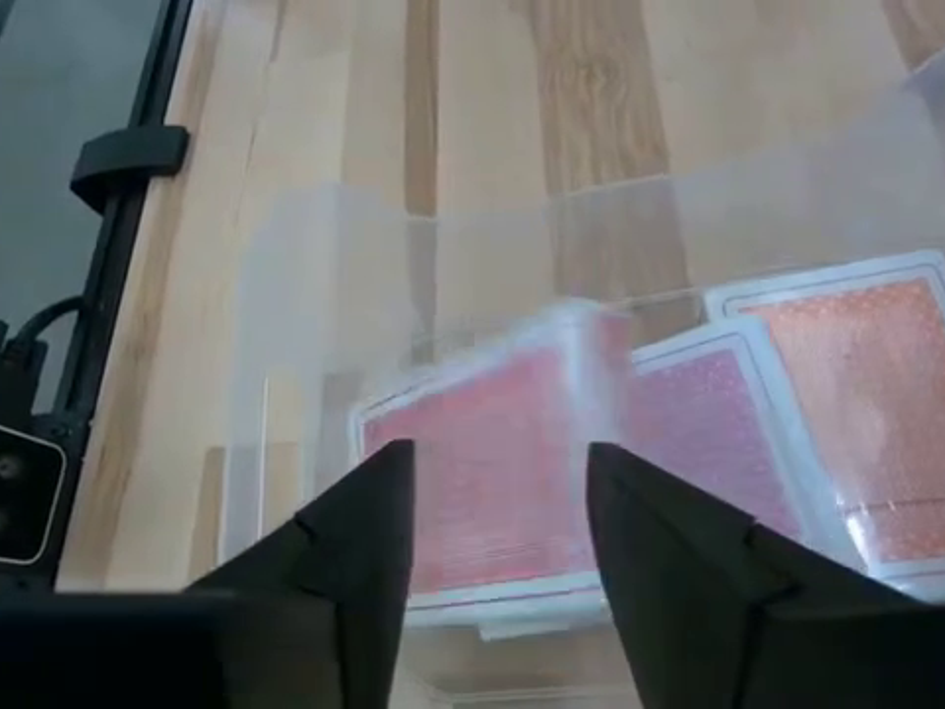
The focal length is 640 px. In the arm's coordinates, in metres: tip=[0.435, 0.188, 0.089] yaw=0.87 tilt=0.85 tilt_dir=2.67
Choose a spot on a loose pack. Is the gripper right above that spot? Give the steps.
Loose pack: pixel (491, 463)
Spot straight below the gripper: (539, 524)
Offset right in the image ~ -0.011 m
Offset up in the image ~ 0.017 m
Image right, in the arm's axes = (cos(yaw), sin(yaw)) = (cos(0.87), sin(0.87)) = (0.645, 0.764)
Image up, in the arm's axes = (-sin(yaw), cos(yaw)) = (-0.764, 0.645)
Move = offset right * image right + offset up * image up = -0.011 * (0.645, 0.764) + 0.017 * (-0.764, 0.645) = (-0.020, 0.003) m
Goal = tip + move = (0.435, 0.188) + (-0.020, 0.003) = (0.415, 0.191) m
Distance to move = sqrt((-0.020)**2 + 0.003**2) = 0.02022 m
Lined up (within 0.02 m)? 0.02022 >= 0.02, so no
